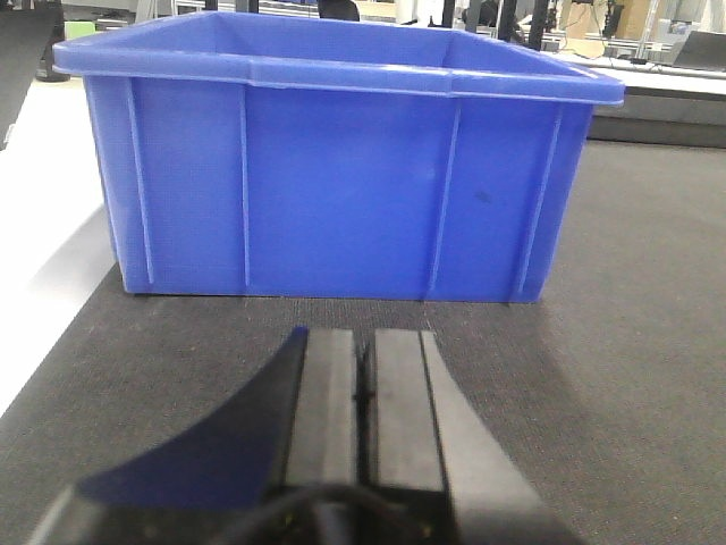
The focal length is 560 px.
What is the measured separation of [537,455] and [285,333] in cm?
17.2

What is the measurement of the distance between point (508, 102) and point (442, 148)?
0.050m

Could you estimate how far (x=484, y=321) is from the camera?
0.411 m

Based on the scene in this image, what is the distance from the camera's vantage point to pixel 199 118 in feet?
1.161

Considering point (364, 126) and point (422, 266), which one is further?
point (422, 266)

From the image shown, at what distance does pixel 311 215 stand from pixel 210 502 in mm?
333

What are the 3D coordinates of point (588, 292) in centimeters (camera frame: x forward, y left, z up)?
(46.6, -19.8, -3.7)

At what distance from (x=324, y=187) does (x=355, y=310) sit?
94 mm

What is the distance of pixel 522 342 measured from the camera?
39.0cm

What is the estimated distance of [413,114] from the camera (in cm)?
36.2

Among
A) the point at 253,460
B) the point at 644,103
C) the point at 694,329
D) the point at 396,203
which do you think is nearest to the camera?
the point at 253,460

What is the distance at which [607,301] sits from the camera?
0.456 m

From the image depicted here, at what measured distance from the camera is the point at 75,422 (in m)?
0.294

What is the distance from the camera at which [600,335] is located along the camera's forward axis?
0.406 m

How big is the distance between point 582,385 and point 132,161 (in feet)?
1.048

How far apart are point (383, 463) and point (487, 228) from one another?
1.129 feet

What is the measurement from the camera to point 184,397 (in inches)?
12.39

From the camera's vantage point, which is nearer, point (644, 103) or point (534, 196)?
point (534, 196)

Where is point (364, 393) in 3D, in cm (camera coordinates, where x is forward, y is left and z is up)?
(9.2, -0.3, -2.4)

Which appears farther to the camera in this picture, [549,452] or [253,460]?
[549,452]

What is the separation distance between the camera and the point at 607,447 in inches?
11.89

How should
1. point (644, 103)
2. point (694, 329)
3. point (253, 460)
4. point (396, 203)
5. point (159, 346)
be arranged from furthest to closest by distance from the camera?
point (644, 103) > point (694, 329) > point (396, 203) > point (159, 346) > point (253, 460)

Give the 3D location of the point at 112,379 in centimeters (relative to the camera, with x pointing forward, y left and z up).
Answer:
(32.7, 13.7, -7.6)
